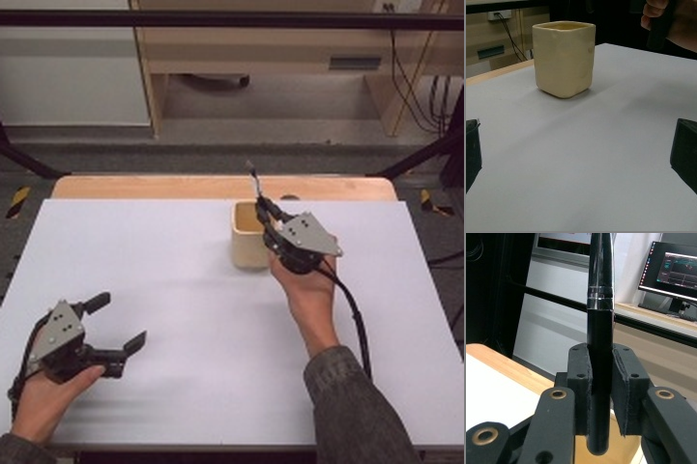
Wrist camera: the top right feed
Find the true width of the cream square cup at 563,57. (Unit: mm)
~98mm
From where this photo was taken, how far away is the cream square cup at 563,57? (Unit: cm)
~30.6cm
